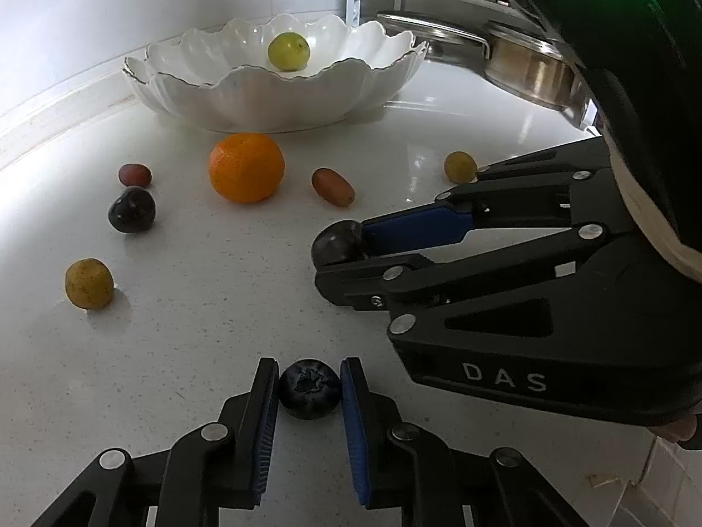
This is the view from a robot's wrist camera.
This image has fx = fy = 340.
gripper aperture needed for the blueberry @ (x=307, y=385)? That'd be about 0.021 m.
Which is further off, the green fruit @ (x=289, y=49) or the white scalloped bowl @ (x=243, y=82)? Farther: the green fruit
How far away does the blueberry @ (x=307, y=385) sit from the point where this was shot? 0.112 m or so.
